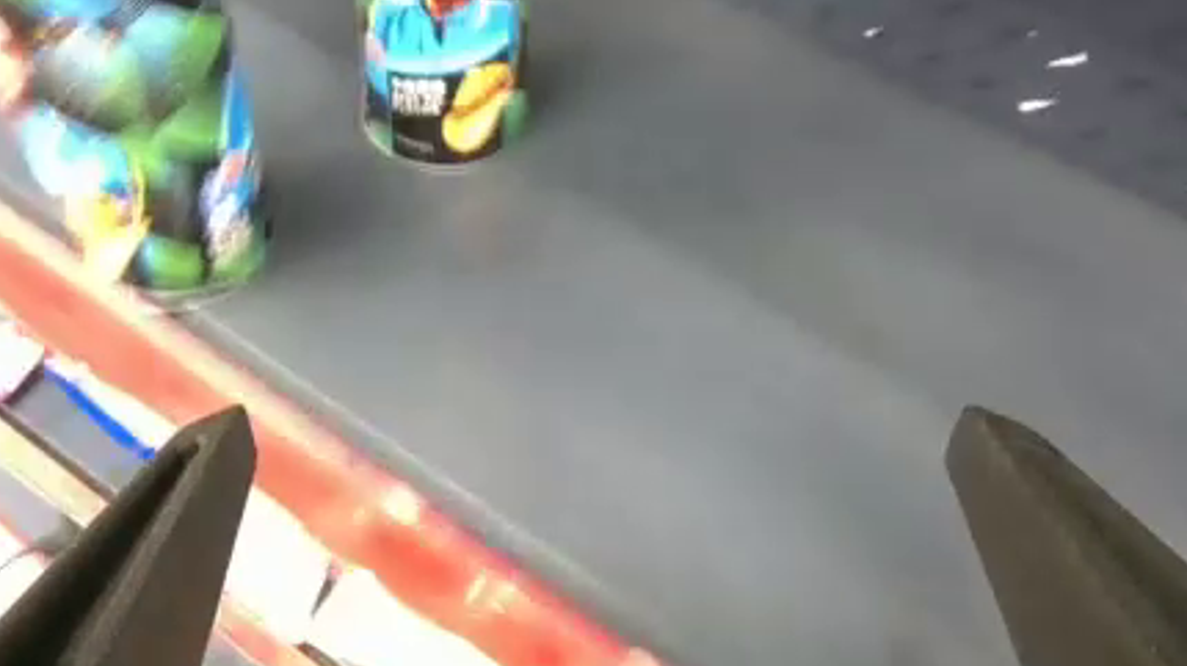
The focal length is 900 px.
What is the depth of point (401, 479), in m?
0.281
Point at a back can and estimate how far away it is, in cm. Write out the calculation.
Pixel: (448, 53)
Edge pixels: (361, 71), (519, 67)
Apparent size = √((519 - 361)² + (71 - 67)²) = 158 px
Physical size ≈ 5.9 cm
Depth = focal length × physical size / apparent size = 900 × 5.9 / 158 = 33.6 cm
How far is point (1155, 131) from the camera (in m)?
0.369
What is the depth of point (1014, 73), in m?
0.385
